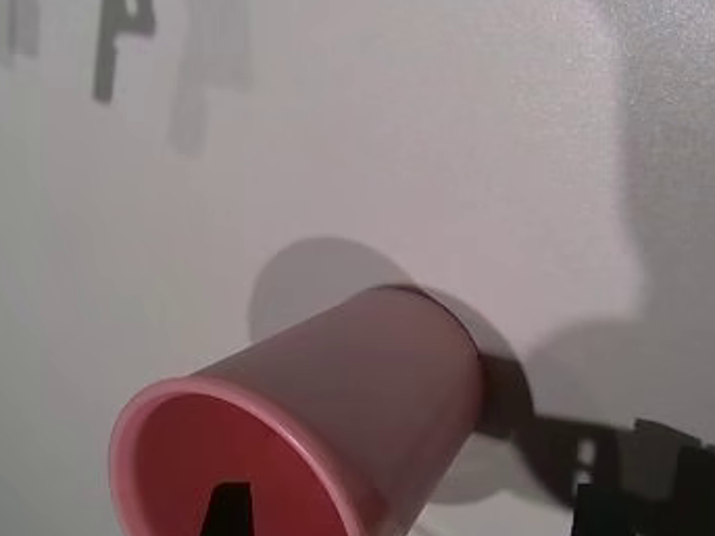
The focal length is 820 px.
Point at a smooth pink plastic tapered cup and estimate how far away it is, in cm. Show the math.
Location: (342, 413)
Opposite edges: (174, 380), (413, 520)
Apparent size = sqrt((413 - 174)^2 + (520 - 380)^2) = 277 px
True size: about 5.9 cm
Distance from the camera = focal length * true size / apparent size = 820 * 5.9 / 277 = 17.5 cm
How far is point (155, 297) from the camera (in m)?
0.283
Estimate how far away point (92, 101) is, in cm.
26.8
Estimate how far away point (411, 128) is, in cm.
21.4
